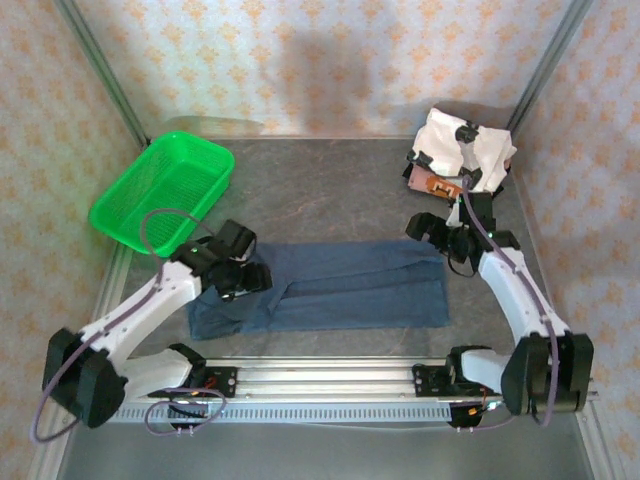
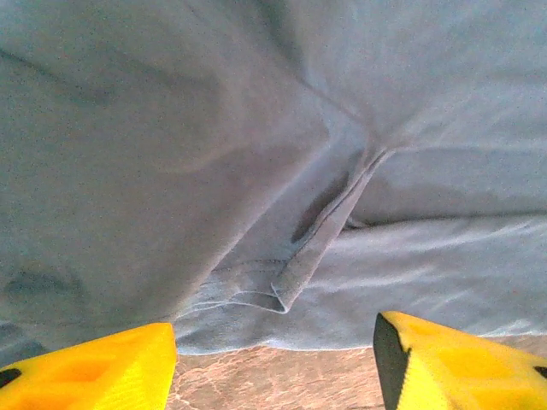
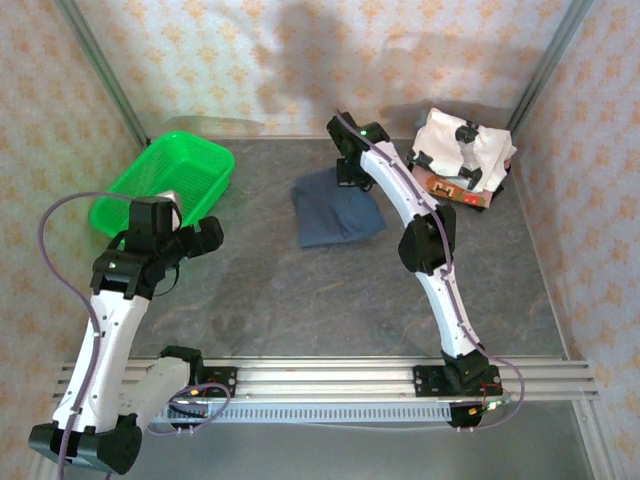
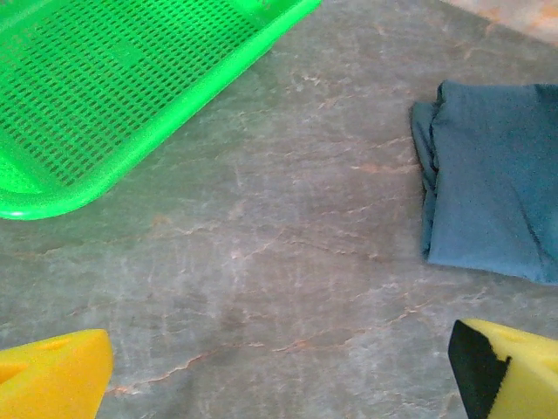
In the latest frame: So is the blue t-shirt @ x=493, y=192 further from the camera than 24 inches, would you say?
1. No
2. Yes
1
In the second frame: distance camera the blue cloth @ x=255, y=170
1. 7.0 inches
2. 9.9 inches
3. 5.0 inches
1
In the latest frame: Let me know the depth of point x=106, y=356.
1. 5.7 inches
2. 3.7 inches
2
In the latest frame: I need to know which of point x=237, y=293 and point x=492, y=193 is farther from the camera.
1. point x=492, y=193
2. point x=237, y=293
1
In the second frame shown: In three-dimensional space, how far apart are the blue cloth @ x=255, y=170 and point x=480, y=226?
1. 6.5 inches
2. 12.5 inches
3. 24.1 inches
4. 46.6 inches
1
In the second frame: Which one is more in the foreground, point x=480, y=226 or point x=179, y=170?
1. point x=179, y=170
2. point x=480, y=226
1
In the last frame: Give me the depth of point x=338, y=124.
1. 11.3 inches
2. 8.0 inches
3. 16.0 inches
3
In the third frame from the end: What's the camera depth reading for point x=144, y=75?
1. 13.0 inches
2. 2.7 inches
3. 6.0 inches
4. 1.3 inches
3
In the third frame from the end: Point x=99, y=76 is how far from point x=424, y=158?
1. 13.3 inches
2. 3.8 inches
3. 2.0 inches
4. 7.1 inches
4
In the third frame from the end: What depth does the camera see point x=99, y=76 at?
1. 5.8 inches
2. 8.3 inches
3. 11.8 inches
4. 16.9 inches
1
